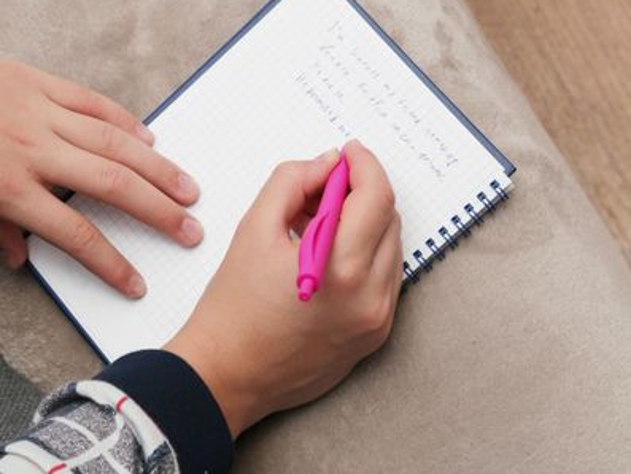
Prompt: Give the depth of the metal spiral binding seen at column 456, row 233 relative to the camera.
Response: About 0.684 meters.

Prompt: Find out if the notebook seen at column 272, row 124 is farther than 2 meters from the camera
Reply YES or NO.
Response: NO.

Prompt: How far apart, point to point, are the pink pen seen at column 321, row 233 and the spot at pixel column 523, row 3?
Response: About 0.376 meters.

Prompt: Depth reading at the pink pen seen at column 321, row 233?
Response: About 0.627 meters.

